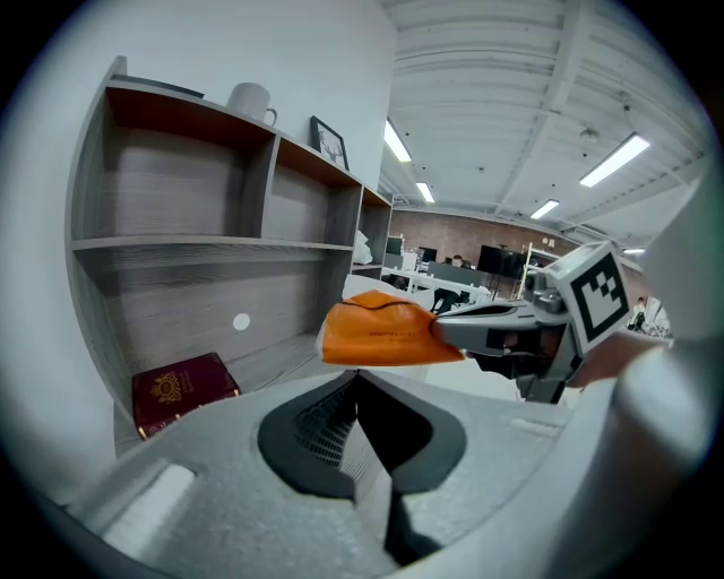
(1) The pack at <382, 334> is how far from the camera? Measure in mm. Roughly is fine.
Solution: The z-distance from the camera to the pack at <382, 334> is 162 millimetres.
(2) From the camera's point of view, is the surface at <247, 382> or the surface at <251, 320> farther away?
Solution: Checking the surface at <251, 320> against the surface at <247, 382>, the farther from the camera turns out to be the surface at <251, 320>.
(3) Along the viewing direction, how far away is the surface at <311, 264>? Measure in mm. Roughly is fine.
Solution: The surface at <311, 264> has a depth from the camera of 581 millimetres.
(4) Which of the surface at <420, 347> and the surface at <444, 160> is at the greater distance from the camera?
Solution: Out of the surface at <420, 347> and the surface at <444, 160>, the one further from the camera is the surface at <444, 160>.
